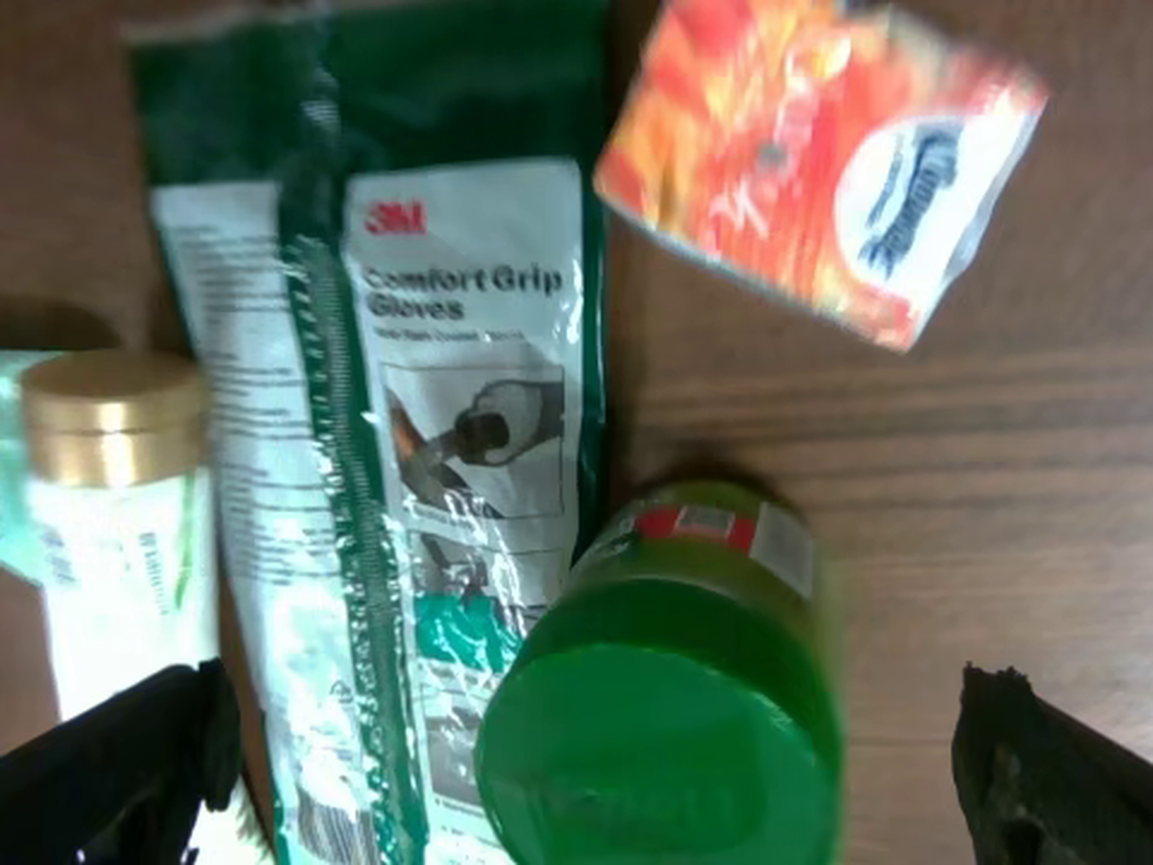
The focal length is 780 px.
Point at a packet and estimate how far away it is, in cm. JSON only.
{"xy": [817, 142], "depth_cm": 15.4}
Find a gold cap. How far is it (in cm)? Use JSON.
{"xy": [114, 404], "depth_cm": 20.9}
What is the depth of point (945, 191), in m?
0.150
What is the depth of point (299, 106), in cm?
20.4
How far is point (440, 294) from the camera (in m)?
0.195
